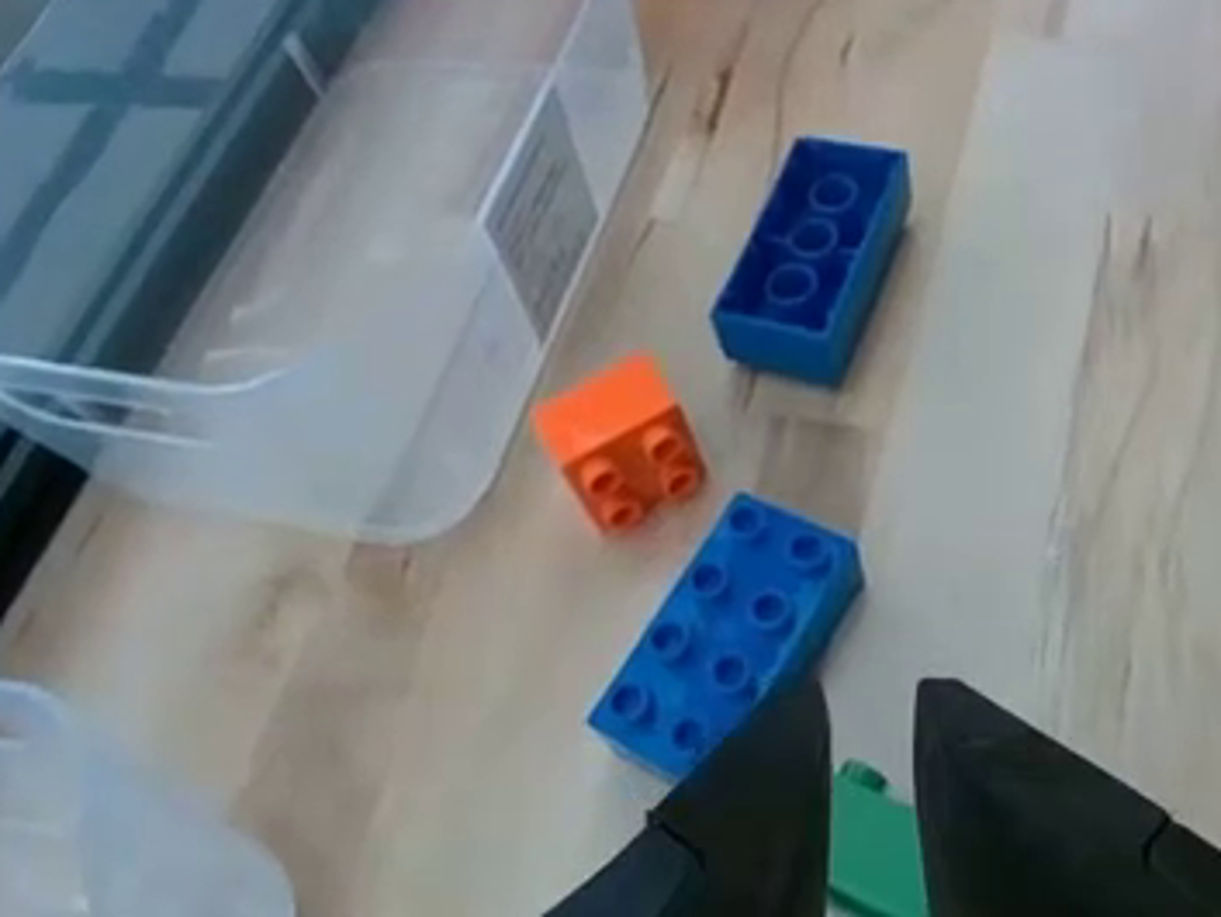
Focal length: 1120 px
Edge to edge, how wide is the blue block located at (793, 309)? about 3.6 centimeters
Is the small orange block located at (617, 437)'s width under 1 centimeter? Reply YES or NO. NO
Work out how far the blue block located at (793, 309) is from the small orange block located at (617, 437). about 5.9 centimeters
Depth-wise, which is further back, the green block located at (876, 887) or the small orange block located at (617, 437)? the small orange block
